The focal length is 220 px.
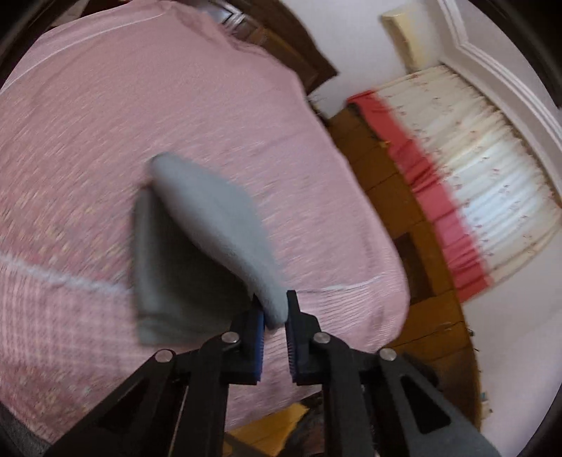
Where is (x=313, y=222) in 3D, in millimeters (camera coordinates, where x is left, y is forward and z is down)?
(-91, 479, -40)

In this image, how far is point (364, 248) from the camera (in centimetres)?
65.2

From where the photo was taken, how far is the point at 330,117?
257.2cm

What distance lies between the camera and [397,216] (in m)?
1.690

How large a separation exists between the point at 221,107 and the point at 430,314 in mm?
1894

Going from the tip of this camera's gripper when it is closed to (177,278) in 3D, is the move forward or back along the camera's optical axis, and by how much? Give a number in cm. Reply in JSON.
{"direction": "forward", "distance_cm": 6.7}

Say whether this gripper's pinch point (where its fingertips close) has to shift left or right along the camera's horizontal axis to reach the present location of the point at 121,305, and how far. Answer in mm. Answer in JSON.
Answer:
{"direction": "left", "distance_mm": 133}

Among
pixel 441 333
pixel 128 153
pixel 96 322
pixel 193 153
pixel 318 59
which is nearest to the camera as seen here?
pixel 96 322

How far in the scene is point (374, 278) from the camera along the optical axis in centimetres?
58.3

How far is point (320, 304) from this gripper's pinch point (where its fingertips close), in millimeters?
259

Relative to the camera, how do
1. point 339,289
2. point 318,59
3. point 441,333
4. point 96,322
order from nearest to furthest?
point 96,322, point 339,289, point 441,333, point 318,59

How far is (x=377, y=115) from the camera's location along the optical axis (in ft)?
7.045

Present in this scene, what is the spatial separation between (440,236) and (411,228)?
33.1 centimetres

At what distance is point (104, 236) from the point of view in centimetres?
16.1

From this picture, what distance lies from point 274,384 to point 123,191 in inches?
11.43

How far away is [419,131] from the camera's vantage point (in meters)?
1.815

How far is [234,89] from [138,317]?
696 mm

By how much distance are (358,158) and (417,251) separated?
120.6 centimetres

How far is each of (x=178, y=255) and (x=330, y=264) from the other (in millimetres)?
322

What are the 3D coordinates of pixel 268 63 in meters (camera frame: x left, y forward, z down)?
(0.039, 1.328, -1.441)

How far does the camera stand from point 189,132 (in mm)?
320

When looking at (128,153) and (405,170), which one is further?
(405,170)

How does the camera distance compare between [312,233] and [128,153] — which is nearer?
[128,153]

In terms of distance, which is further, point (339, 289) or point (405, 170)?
point (405, 170)

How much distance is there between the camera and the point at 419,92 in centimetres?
182.0

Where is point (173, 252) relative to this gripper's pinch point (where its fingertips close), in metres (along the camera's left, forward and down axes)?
(0.101, 0.074, -0.022)

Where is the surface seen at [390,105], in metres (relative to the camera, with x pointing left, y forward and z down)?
(-1.510, 2.089, -1.737)
